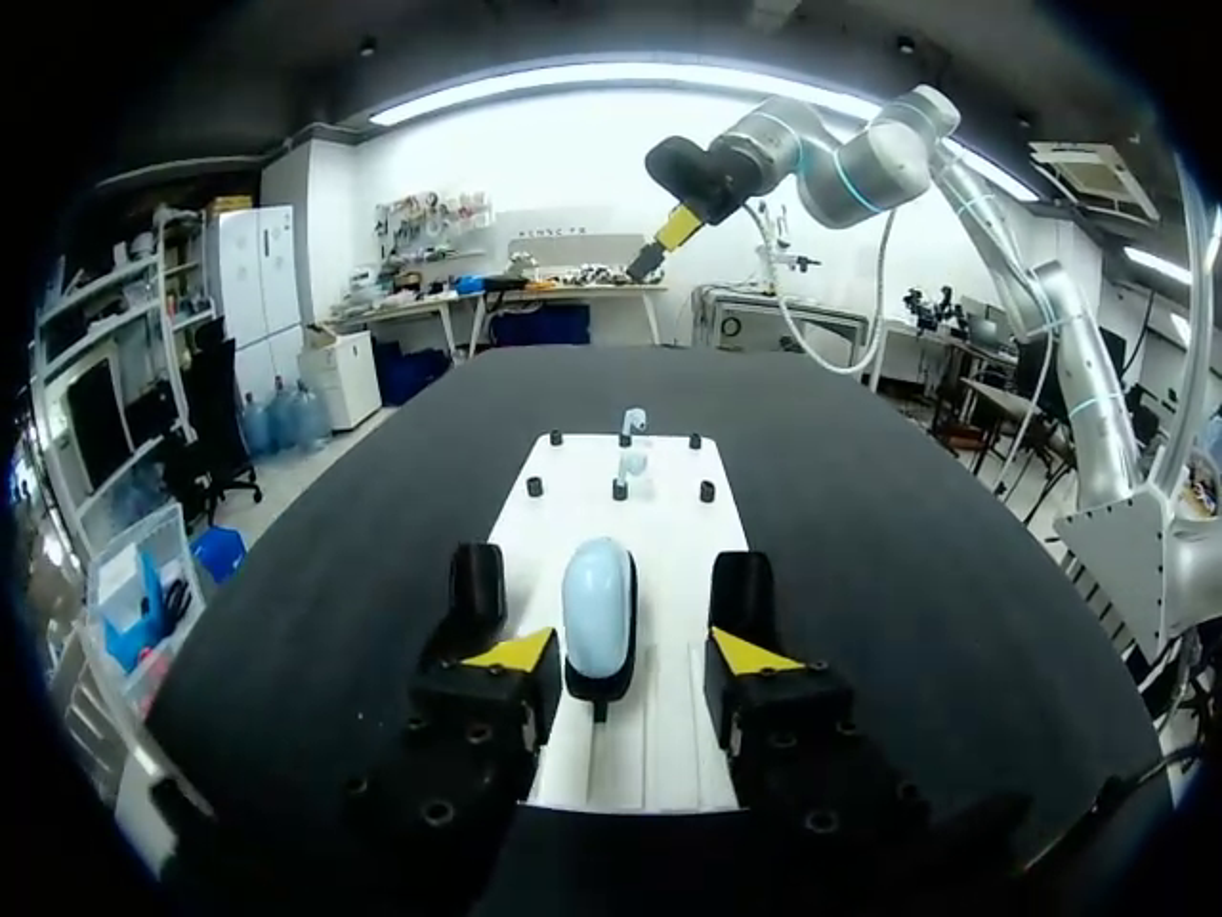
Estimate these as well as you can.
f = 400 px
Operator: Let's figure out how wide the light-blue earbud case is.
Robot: I'd estimate 0.9 inches.
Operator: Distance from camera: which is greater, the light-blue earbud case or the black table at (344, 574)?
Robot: The more distant is the black table.
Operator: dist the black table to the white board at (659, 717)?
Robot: Roughly 8.5 inches in a straight line.
